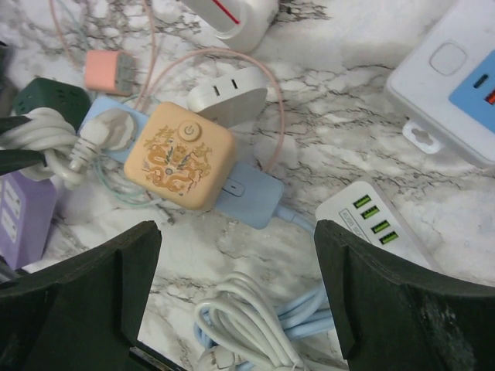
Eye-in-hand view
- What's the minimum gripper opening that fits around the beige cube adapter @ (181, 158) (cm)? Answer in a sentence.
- To grasp the beige cube adapter @ (181, 158), the gripper must open about 6.0 centimeters.
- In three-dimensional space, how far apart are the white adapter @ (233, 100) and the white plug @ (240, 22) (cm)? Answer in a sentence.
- The segment joining the white adapter @ (233, 100) and the white plug @ (240, 22) has a length of 7.4 centimeters.
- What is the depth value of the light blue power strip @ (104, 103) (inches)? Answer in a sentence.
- From where the picture was taken, the light blue power strip @ (104, 103) is about 9.8 inches away.
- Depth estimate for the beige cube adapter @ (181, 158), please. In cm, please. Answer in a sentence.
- The camera sees the beige cube adapter @ (181, 158) at a depth of 18.6 centimeters.
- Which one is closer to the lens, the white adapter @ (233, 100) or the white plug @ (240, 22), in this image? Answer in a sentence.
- In the depth comparison of the white adapter @ (233, 100) and the white plug @ (240, 22), the closer one is the white adapter.
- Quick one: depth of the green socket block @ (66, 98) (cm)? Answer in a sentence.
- In this image, the depth of the green socket block @ (66, 98) is roughly 31.7 centimeters.
